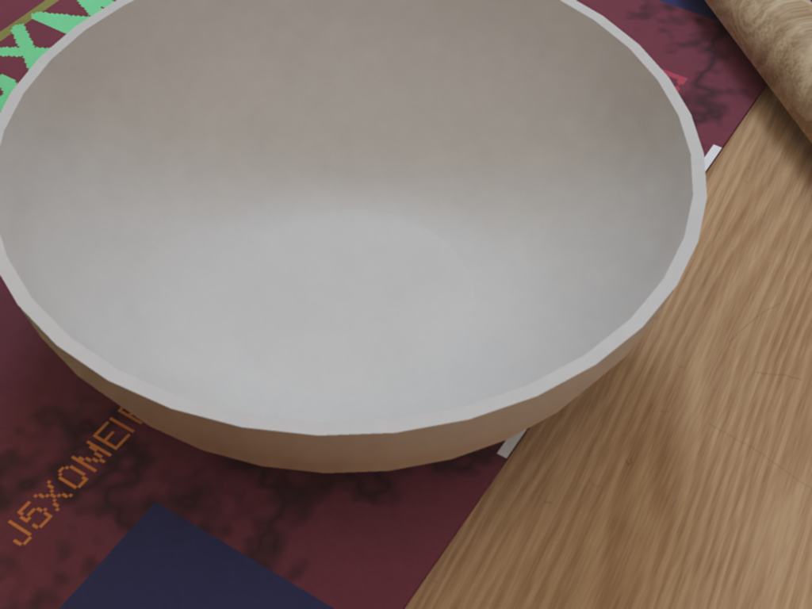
[request] I want to know how far the spot at pixel (342,150) is from the camera. Answer in millimetres. Roughly is fine.
[reply] 341
[request] Need the farther of the bowl at pixel (346,218) and the spot at pixel (487,393) from the camera.
[reply] bowl at pixel (346,218)
[request] So how far away from us is the spot at pixel (369,327) in this picture? Answer in millimetres. Roughly is fine.
[reply] 306
[request] Can you tell me which is farther away, the spot at pixel (239,151) or the spot at pixel (53,581)?
[reply] spot at pixel (239,151)
[request] How far into the scene is the spot at pixel (474,507), counting from the camera? Answer in millimetres. Roughly is fine.
[reply] 278
[request] What's the distance to the spot at pixel (246,195) from the camera position? Answer in millimetres. Roughly is fine.
[reply] 333
